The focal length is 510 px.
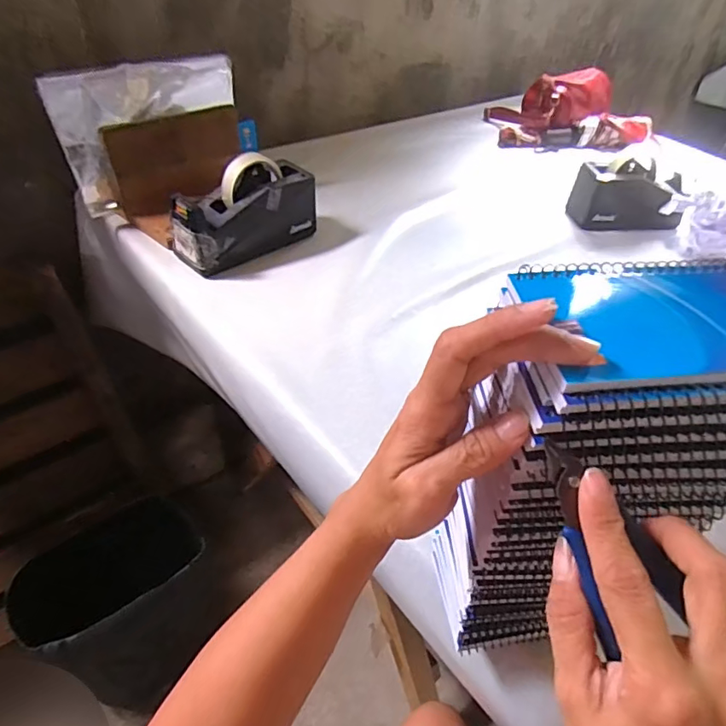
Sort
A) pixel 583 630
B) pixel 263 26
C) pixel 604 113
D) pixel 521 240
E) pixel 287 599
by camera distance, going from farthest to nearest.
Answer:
pixel 604 113, pixel 263 26, pixel 521 240, pixel 287 599, pixel 583 630

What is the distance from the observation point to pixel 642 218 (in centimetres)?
87.5

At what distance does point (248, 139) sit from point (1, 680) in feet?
3.873

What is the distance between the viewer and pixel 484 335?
0.203 m

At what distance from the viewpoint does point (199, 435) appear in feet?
4.395

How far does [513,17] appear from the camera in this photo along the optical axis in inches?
51.62

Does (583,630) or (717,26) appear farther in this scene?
(717,26)

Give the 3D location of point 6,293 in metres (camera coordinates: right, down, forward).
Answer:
(-0.637, -0.120, 0.973)

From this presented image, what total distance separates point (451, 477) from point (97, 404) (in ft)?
3.387

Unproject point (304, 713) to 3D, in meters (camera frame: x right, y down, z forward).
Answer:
(-0.119, 0.725, 1.002)

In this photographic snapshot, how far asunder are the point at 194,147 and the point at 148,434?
68.9cm

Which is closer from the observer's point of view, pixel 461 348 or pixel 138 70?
pixel 461 348

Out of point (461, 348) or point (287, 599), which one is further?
point (287, 599)

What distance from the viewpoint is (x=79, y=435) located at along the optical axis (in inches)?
42.03

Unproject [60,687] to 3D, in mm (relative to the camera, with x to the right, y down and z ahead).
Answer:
(-654, 708, 1095)

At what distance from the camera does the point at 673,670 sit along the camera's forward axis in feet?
0.523

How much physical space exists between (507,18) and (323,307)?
1082 mm

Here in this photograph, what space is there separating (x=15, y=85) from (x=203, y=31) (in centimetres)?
31.5

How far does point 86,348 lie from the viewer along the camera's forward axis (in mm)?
995

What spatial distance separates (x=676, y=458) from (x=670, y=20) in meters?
2.079

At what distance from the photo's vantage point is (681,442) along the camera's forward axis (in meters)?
0.215

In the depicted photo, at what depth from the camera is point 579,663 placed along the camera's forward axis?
0.186 metres

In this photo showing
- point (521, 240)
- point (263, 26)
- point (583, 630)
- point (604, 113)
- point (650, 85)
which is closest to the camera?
point (583, 630)
